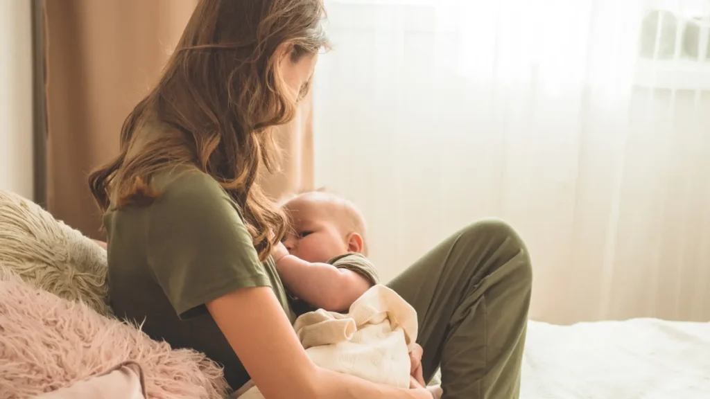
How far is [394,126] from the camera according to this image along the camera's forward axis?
2.15 meters

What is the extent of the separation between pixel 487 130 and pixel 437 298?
1.04m

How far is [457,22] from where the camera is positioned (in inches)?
82.8

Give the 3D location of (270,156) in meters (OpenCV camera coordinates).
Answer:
(-0.14, -0.07, 1.12)

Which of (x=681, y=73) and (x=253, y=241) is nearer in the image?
(x=253, y=241)

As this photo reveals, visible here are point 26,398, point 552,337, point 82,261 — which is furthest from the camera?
point 552,337

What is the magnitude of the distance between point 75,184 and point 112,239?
3.16 feet

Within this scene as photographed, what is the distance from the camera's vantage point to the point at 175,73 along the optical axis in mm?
1005

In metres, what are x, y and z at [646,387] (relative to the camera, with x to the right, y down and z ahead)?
(0.59, 0.38, 1.36)

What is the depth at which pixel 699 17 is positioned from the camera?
2.15 m

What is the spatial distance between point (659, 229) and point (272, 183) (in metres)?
1.31

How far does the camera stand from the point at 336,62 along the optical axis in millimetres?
2115

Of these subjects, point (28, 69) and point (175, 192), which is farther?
point (28, 69)

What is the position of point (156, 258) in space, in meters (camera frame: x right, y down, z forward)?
(-0.25, 0.08, 0.85)

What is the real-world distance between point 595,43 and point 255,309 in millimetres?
1692

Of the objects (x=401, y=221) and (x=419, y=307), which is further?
(x=401, y=221)

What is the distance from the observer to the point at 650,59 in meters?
2.15

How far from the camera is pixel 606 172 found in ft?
7.23

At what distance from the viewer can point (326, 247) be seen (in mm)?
1361

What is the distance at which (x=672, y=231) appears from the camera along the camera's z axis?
7.41 feet

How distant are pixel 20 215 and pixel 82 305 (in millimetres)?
245

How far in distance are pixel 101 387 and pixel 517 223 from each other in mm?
1765

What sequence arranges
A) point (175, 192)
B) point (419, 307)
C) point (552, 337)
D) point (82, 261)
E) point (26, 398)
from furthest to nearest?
point (552, 337), point (419, 307), point (82, 261), point (175, 192), point (26, 398)
